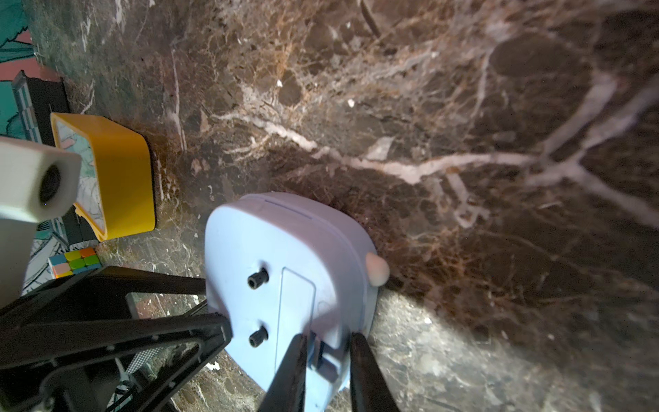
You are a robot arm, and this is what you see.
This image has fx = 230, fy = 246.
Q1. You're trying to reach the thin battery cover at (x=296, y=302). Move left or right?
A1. Left

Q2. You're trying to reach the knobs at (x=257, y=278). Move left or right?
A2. Left

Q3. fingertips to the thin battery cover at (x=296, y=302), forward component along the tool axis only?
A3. 7 millimeters

